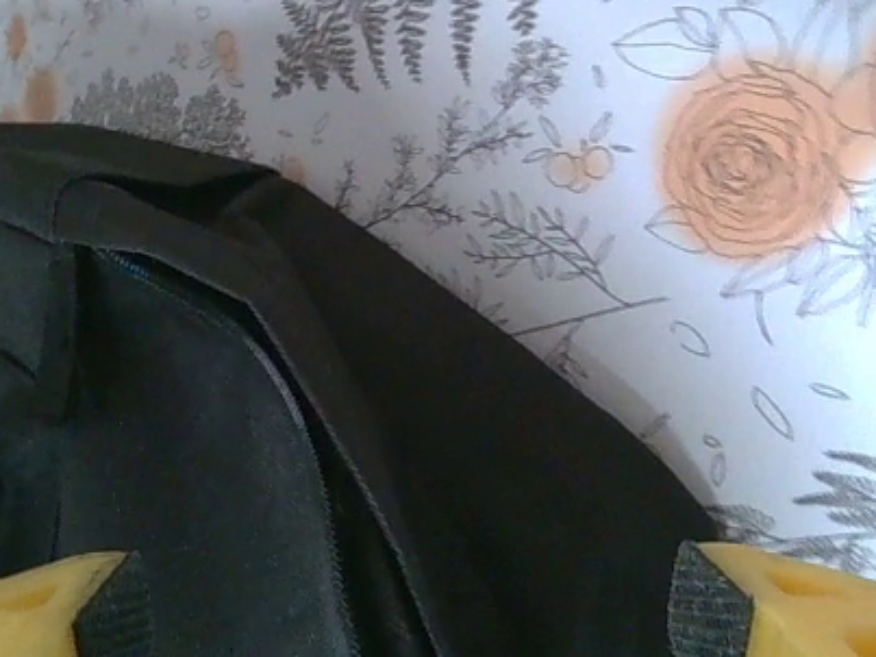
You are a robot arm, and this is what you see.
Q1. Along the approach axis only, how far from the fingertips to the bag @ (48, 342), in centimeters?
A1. 12.6 centimeters forward.

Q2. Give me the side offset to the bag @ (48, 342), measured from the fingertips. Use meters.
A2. 0.093 meters to the left.

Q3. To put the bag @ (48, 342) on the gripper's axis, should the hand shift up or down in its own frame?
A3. Down.

